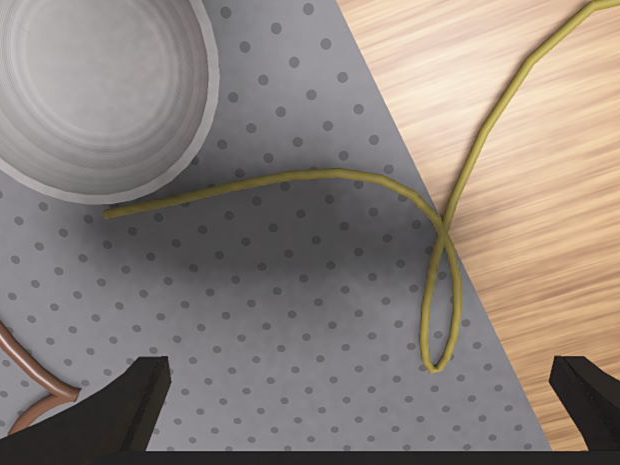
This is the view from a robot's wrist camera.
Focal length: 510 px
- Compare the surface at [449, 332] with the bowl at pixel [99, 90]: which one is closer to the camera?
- The bowl at pixel [99, 90]
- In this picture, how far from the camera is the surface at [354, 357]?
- 19.4 cm
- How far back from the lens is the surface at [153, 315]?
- 18.9 cm
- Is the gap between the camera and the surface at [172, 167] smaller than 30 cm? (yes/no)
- Yes
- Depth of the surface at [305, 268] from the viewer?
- 18.1 cm
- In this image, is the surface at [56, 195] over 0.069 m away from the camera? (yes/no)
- Yes
